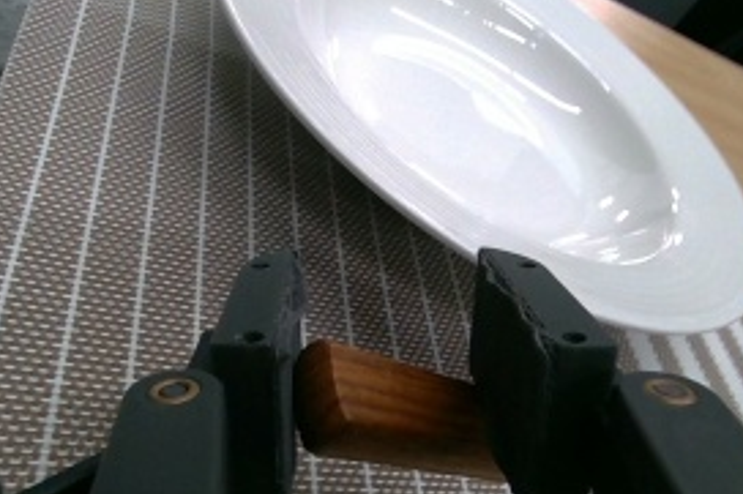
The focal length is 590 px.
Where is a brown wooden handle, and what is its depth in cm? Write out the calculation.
Position in the image: (391, 413)
Edges: (393, 465), (408, 365)
Apparent span = √((408 − 393)² + (465 − 365)²) = 101 px
True span ≈ 1.6 cm
Distance from the camera = focal length × true span ÷ apparent span = 590 × 1.6 ÷ 101 = 9.3 cm
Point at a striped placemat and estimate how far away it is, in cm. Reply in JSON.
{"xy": [151, 173], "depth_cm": 14.9}
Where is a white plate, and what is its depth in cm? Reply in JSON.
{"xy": [471, 94], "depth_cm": 23.9}
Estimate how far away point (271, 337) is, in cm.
7.8
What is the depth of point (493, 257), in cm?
10.0
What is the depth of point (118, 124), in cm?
15.3
